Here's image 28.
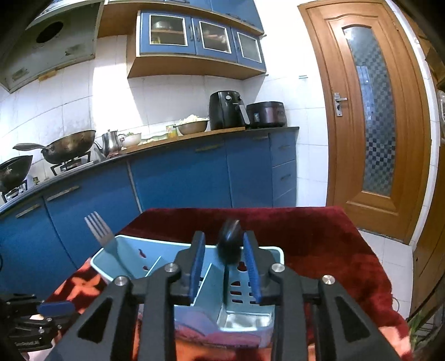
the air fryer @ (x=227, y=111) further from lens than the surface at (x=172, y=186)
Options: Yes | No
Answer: Yes
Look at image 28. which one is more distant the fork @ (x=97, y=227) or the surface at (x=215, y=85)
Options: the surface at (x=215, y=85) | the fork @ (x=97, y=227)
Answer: the surface at (x=215, y=85)
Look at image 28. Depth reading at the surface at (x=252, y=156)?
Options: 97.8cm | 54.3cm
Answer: 97.8cm
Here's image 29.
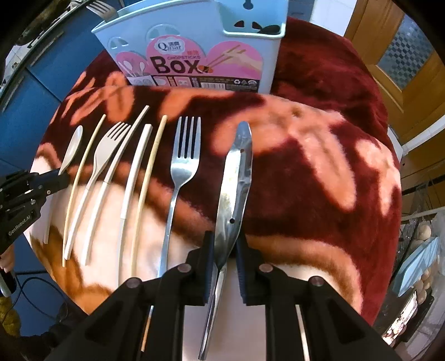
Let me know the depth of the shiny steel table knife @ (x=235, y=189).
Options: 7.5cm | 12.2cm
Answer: 12.2cm
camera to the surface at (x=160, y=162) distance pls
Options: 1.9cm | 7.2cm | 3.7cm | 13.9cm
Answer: 13.9cm
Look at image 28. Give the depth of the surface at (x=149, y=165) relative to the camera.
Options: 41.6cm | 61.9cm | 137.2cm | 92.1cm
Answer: 61.9cm
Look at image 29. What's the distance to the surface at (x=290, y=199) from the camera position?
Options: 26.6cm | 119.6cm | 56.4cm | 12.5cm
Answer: 12.5cm
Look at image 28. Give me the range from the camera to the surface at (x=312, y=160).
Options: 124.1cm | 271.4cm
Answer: 124.1cm
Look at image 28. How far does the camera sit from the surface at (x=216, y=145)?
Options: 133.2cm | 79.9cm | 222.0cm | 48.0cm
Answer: 79.9cm
